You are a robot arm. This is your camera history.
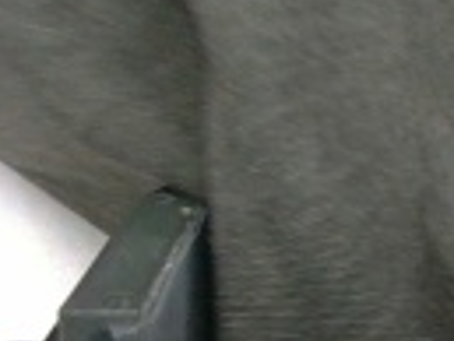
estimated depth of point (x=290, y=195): 9.7cm
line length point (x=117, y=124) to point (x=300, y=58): 4.3cm
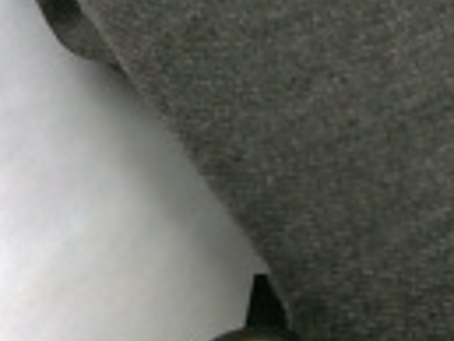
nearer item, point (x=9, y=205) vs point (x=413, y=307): point (x=413, y=307)
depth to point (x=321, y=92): 7.5cm
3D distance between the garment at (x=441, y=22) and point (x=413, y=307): 2.9cm
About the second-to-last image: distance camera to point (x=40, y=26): 14.5cm
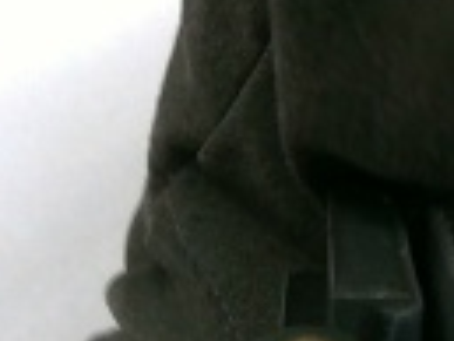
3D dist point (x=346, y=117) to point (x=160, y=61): 23.8cm
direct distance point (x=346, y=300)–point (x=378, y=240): 1.3cm
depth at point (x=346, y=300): 7.8cm
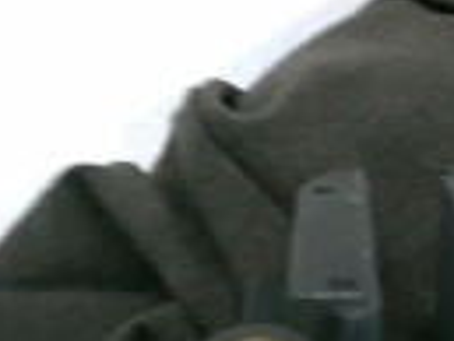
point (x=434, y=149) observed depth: 13.9cm
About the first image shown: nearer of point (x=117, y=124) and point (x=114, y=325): point (x=114, y=325)
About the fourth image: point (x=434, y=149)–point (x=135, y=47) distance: 9.7cm
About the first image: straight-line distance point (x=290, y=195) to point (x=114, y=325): 3.3cm
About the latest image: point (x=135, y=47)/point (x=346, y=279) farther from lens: point (x=135, y=47)
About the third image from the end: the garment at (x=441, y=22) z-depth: 7.5cm
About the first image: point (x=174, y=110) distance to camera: 13.6cm
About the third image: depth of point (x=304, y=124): 9.9cm
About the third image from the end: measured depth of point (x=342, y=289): 7.5cm
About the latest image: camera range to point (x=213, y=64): 20.9cm
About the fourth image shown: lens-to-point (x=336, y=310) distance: 7.4cm
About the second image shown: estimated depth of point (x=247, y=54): 7.6cm
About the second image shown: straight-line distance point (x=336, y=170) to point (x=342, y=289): 1.2cm
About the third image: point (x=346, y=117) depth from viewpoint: 9.6cm
